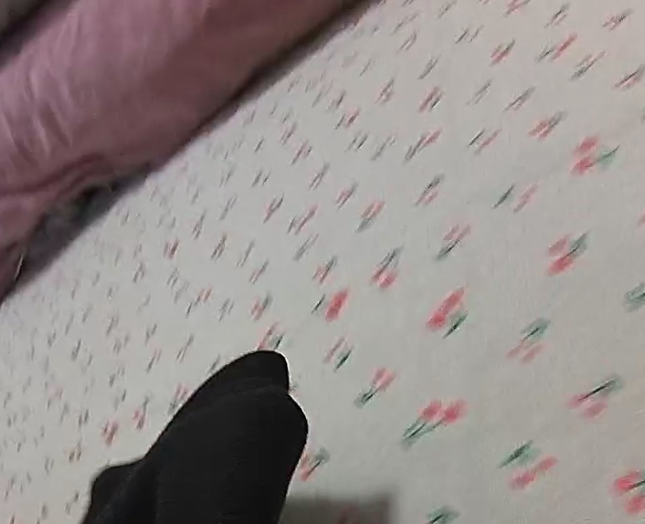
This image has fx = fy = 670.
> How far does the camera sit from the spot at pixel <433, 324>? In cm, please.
Roughly 23.8 cm.
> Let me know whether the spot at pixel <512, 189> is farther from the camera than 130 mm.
Yes.
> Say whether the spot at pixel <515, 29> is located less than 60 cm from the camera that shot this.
Yes.
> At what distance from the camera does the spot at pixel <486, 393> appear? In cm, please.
Roughly 20.0 cm.
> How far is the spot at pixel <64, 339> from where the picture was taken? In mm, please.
Roughly 529 mm.
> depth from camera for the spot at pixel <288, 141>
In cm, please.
Roughly 44.3 cm.
